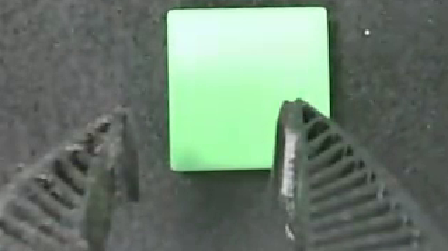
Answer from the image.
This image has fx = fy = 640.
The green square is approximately 4 cm in width.
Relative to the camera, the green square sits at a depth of 14 cm.
